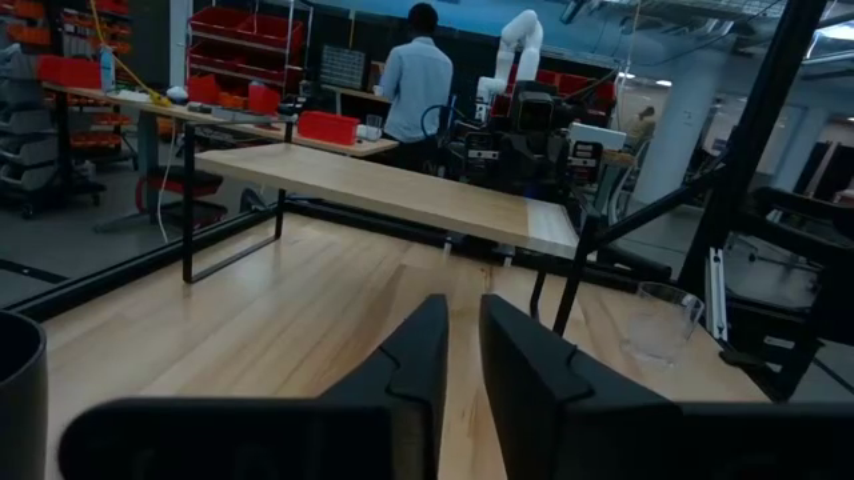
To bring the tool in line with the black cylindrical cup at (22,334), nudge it left.
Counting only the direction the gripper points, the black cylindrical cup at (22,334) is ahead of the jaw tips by 7.5 centimetres.
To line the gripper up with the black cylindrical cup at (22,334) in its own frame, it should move 19.9 centimetres left and 5.1 centimetres down.
